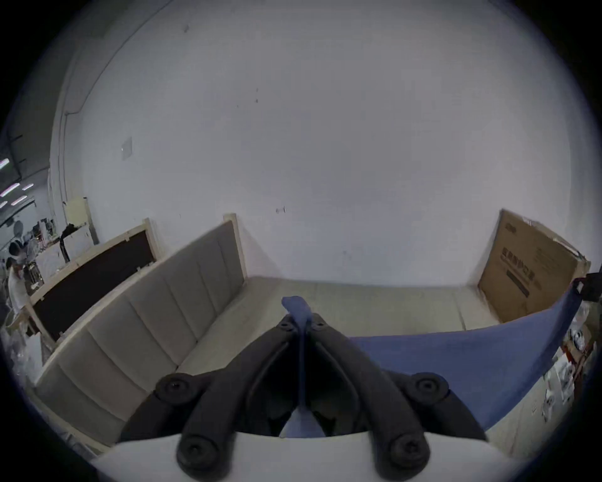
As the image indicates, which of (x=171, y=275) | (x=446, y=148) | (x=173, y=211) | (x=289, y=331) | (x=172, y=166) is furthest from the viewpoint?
(x=173, y=211)

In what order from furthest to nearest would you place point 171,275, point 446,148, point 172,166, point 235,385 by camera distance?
point 172,166 > point 446,148 > point 171,275 > point 235,385

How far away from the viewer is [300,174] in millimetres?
762

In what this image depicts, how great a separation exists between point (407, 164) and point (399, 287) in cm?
62.4

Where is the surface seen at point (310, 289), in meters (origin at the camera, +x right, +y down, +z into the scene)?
(0.048, 0.245, 0.904)

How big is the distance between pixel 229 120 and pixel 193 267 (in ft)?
2.314

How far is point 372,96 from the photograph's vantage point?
54.5cm

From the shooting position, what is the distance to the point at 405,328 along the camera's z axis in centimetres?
60.4

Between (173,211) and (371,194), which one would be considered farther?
(173,211)

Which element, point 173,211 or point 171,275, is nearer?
point 171,275

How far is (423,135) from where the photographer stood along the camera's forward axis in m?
0.561

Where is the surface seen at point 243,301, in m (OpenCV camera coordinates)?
(-0.289, 0.297, 0.826)

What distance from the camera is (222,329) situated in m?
0.658

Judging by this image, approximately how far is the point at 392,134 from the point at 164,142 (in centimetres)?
129.1

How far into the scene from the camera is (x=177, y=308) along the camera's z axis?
50.9cm

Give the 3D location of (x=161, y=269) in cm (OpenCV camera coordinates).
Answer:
(-45.9, 8.9, 46.7)

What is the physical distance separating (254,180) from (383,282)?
853 mm

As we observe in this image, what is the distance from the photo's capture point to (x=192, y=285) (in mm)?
589

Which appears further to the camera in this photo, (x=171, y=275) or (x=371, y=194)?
(x=371, y=194)

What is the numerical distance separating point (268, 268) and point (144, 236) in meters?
1.068

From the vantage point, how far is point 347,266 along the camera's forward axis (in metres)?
0.901

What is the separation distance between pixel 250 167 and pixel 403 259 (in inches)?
35.22

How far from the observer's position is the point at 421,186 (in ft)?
2.160
